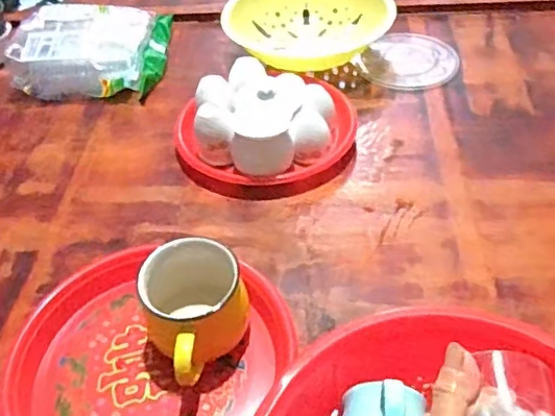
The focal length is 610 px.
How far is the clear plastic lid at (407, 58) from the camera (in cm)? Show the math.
Edge pixels: (354, 62), (460, 62)
Actual size ≈ 15.4 cm
Size in pixels = 460 - 354 = 106 px
Distance from the camera = focal length * actual size / size in pixels = 610 * 15.4 / 106 = 88.6 cm
